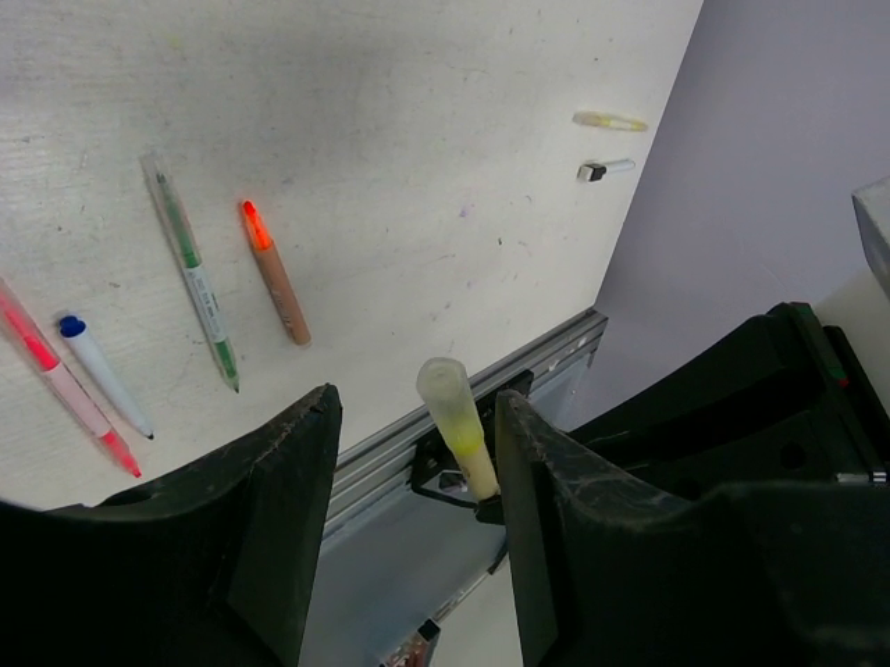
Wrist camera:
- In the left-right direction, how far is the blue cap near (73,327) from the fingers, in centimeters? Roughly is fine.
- left: 15 centimeters
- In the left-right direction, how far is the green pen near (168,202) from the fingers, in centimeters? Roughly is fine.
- left: 11 centimeters
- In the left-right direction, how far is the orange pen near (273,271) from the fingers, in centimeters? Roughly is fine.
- left: 8 centimeters
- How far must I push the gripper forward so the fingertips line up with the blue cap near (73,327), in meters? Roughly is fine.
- about 0.06 meters
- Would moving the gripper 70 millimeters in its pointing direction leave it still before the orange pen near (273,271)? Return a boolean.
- true
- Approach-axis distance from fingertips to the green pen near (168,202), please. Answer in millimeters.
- about 111 millimeters
